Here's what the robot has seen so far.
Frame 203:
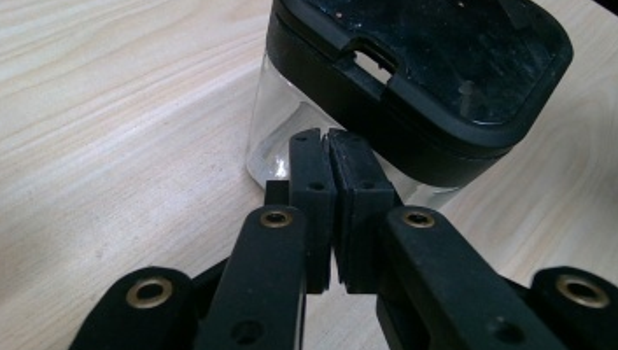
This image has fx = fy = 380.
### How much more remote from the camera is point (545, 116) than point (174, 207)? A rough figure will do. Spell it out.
three inches

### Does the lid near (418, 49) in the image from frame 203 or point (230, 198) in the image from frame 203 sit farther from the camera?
point (230, 198) in the image from frame 203

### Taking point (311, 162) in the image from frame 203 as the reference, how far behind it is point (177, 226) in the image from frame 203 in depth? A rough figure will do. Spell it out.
two inches

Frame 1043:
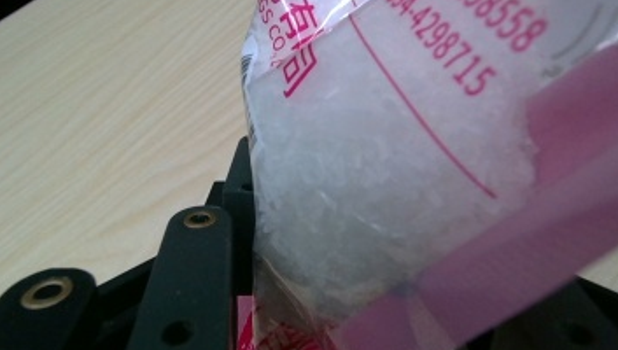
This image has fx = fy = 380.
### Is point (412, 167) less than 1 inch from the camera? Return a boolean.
false

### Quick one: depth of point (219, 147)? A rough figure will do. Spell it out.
eight inches

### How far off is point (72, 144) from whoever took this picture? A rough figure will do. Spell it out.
nine inches

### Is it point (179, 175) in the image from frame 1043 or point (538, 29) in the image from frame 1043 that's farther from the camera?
point (179, 175) in the image from frame 1043

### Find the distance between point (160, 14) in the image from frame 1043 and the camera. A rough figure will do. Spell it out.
twelve inches

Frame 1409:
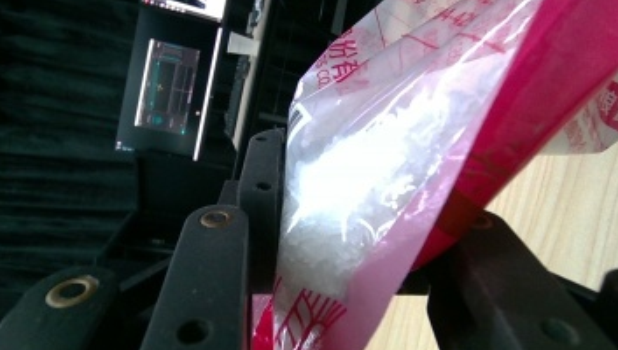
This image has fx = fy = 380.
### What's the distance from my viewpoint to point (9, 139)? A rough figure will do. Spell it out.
seventy-three inches

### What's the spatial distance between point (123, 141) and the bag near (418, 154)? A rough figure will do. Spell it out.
sixty-eight inches

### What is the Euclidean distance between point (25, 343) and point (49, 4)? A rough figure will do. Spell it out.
ninety inches

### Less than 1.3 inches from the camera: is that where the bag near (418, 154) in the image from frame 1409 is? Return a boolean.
false

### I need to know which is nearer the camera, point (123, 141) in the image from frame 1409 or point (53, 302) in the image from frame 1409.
point (53, 302) in the image from frame 1409

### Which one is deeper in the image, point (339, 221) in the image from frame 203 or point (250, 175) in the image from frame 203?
point (250, 175) in the image from frame 203

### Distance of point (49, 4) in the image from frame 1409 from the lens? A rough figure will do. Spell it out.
seventy inches

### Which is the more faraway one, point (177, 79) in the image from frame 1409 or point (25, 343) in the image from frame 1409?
point (177, 79) in the image from frame 1409

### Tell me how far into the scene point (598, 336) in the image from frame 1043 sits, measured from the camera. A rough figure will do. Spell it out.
two inches

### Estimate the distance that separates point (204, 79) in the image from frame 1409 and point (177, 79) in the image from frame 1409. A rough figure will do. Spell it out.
four inches

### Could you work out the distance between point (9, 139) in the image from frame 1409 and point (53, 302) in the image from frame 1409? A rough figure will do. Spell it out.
ninety-two inches

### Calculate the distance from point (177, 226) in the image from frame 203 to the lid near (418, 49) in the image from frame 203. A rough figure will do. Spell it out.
four inches

